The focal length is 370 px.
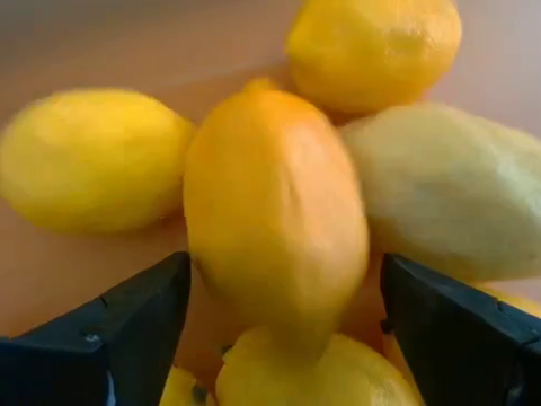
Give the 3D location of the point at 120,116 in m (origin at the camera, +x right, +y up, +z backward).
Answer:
(-0.047, 0.027, -0.112)

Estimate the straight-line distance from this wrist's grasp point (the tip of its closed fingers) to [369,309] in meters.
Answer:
0.045

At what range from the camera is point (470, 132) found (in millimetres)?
107

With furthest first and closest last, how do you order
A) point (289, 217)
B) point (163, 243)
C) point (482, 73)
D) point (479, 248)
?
point (482, 73) > point (163, 243) > point (479, 248) > point (289, 217)

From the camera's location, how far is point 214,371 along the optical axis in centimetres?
13.9

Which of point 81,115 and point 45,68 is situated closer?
point 81,115

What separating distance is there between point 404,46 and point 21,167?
0.125m

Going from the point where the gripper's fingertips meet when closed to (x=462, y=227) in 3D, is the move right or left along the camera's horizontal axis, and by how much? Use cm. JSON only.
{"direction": "right", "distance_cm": 4.9}

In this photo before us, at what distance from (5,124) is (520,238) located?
0.636 feet

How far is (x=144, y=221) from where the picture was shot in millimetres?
125

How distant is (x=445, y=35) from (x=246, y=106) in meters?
0.078

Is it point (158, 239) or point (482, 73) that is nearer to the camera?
point (158, 239)

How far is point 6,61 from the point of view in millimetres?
156

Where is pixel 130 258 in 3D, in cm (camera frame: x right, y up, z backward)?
(-5.7, -2.3, -14.4)

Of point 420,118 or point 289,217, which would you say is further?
point 420,118

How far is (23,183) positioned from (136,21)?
0.315 ft

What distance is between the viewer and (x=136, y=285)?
80 mm

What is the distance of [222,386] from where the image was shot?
4.18 inches

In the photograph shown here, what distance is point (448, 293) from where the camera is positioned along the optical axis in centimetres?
7.9

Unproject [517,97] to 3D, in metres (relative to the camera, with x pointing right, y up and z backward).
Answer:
(0.116, 0.049, -0.176)

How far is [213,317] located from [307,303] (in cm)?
6.8

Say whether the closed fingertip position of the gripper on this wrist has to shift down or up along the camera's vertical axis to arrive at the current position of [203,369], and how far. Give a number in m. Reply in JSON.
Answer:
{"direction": "down", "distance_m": 0.044}

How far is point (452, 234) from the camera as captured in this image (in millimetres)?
106

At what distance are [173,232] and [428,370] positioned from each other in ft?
0.337

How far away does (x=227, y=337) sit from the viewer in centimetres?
14.1

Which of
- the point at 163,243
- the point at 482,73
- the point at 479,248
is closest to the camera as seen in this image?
the point at 479,248

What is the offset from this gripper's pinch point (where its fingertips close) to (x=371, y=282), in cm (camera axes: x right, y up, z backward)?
(3.2, -0.9, -2.8)
